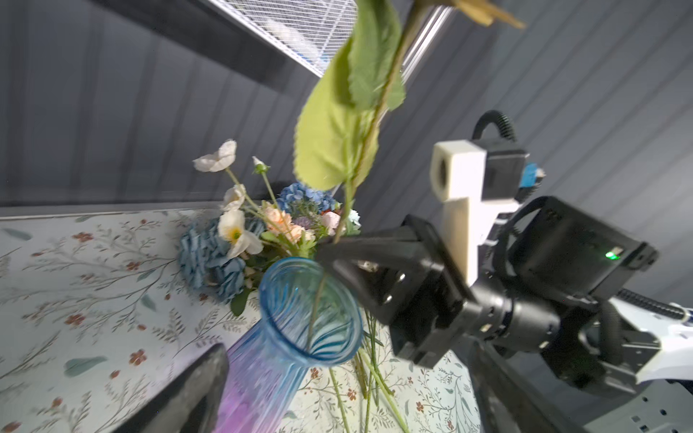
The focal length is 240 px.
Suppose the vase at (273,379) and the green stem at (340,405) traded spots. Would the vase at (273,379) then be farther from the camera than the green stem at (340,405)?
yes
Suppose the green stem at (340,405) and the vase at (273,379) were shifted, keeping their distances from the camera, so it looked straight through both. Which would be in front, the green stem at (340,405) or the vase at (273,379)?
the vase
